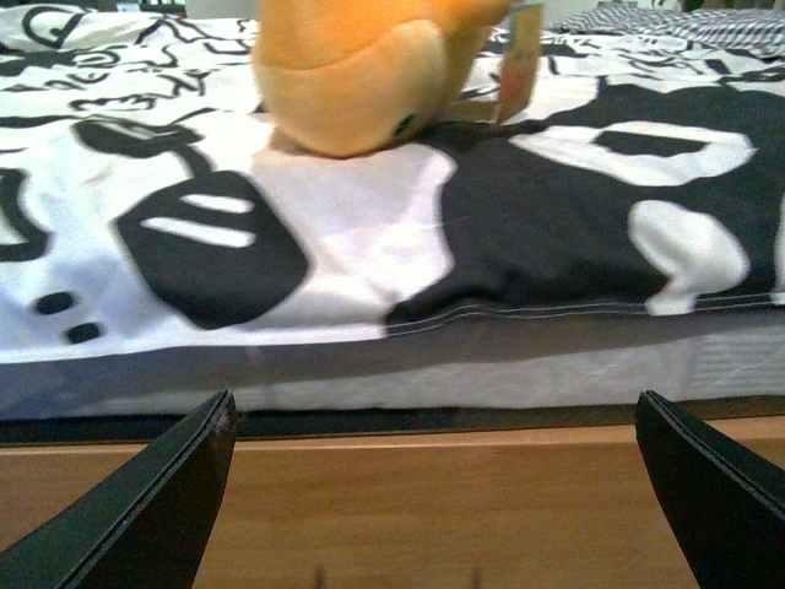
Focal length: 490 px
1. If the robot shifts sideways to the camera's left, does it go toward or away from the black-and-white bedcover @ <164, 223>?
Toward.
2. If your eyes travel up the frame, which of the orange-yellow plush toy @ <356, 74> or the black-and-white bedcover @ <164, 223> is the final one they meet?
The orange-yellow plush toy.
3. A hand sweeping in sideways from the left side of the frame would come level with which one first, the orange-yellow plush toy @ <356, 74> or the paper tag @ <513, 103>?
The orange-yellow plush toy.
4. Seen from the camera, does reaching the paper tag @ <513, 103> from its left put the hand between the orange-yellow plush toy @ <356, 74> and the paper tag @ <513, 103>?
Yes.
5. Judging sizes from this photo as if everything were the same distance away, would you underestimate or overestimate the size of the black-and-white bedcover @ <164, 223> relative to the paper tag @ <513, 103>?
Overestimate.
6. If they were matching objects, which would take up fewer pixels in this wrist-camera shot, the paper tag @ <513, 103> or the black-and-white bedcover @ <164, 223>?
The paper tag.
